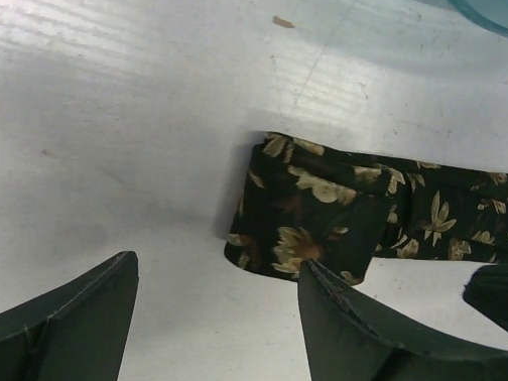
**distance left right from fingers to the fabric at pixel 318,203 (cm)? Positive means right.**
+4.3

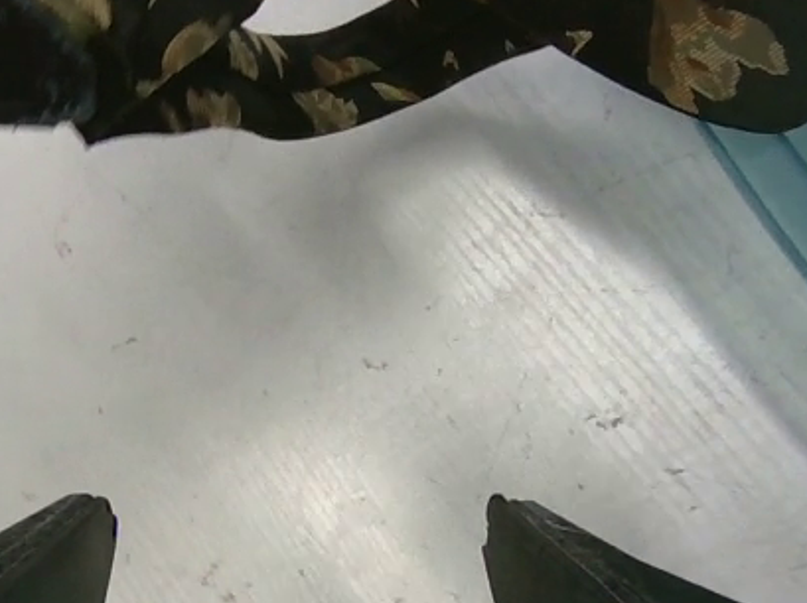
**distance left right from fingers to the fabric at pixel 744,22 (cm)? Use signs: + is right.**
+9.5

